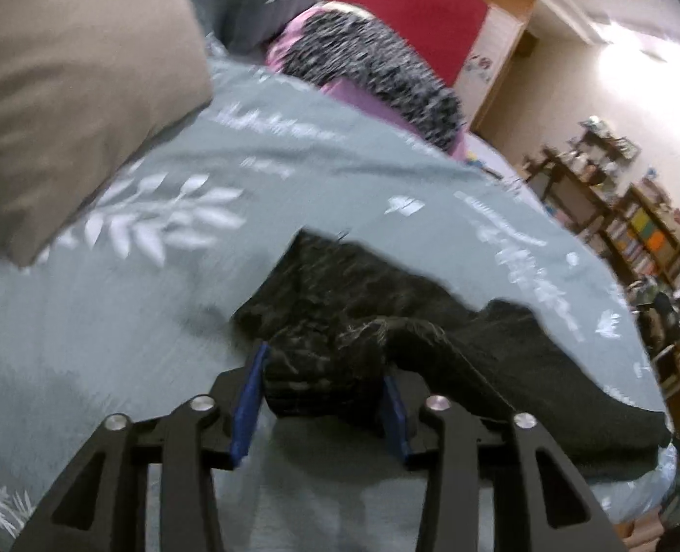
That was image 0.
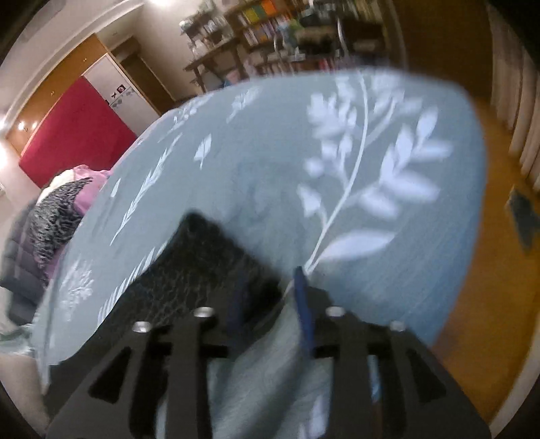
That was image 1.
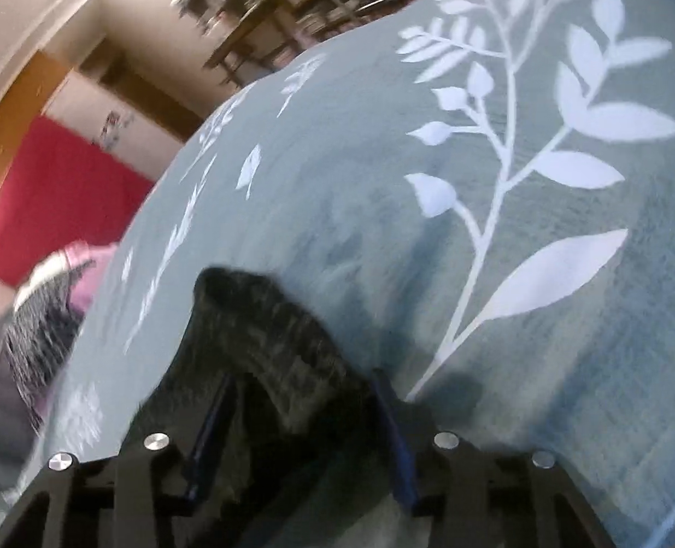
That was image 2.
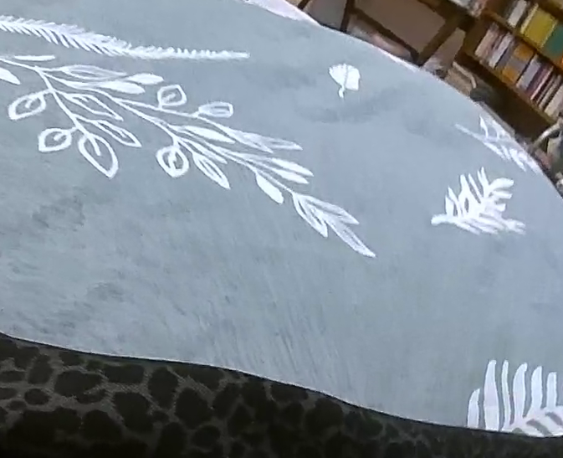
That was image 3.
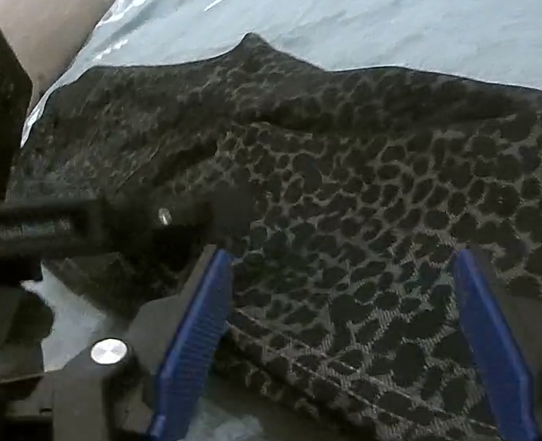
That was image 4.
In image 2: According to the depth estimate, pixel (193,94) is 430.8 centimetres from the camera.
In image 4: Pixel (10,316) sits 17.6 centimetres from the camera.
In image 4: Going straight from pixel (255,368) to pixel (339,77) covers 15.3 centimetres.
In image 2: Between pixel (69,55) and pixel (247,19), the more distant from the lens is pixel (69,55).
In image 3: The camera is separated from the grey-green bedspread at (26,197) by 24.2 centimetres.
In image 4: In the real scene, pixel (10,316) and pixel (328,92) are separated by 18.7 centimetres, point to point.
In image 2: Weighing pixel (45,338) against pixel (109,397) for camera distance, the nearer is pixel (109,397).
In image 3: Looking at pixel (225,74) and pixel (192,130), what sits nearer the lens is pixel (192,130).
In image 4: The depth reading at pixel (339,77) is 25.0 centimetres.
